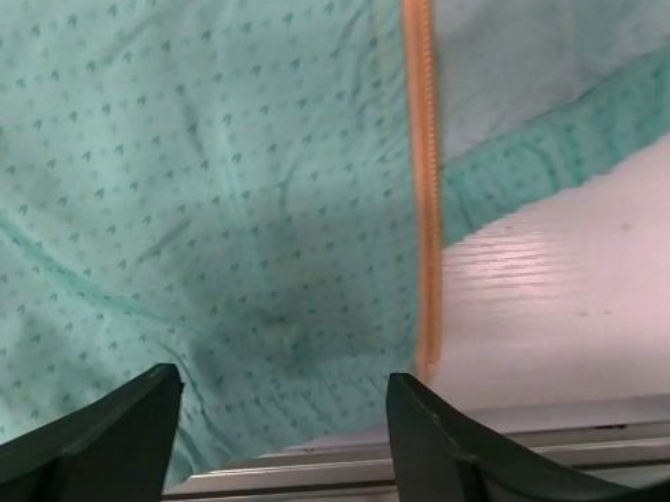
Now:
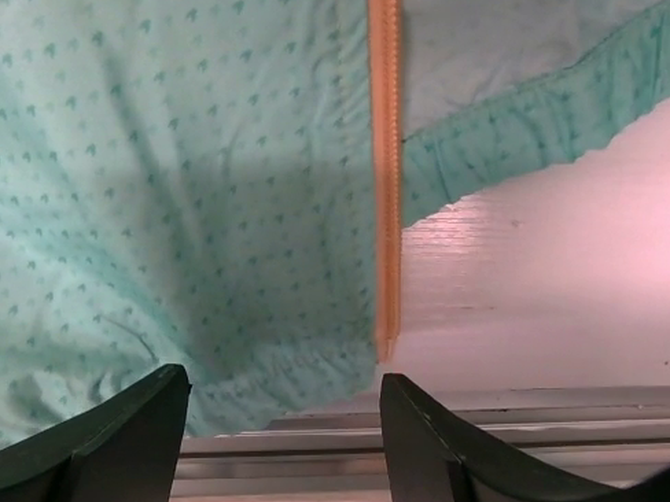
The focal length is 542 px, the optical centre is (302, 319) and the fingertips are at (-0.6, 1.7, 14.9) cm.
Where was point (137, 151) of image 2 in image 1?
[206, 180]
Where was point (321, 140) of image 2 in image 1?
[367, 174]
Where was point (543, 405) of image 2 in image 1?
[669, 417]
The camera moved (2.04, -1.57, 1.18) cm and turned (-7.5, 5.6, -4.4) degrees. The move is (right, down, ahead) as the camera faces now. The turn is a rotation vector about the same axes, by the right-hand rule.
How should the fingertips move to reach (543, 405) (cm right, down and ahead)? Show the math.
Same point in image 1: (669, 417)
Lens distortion: small
Corrected for the turn = (669, 417) rotated by (7.5, -5.6, 4.4) degrees = (586, 365)
Shift in x = 586 - 543 = 43 px
Pixels from centre = 586 - 302 = 284 px
Depth = (focal length · move right - pixels from centre · move ahead) / shift = (542 · 2.04 - 284 · 1.18) / 43 = (1105.68 - 335.12) / 43 = 770.56 / 43 = 17.9 cm
Right of the camera = (x - centre x) · depth / focal length = (543 - 302) · 17.9 / 542 = 8.0 cm
Down from the camera = (y - centre y) · depth / focal length = (405 - 319) · 17.9 / 542 = 2.8 cm
From the fingertips = (right, down, depth) - fingertips = (8.0, 2.8, 17.9) - (-0.6, 1.7, 14.9) = (8.6, 1.1, 3.0) cm
Is that point where the fingertips would close? no
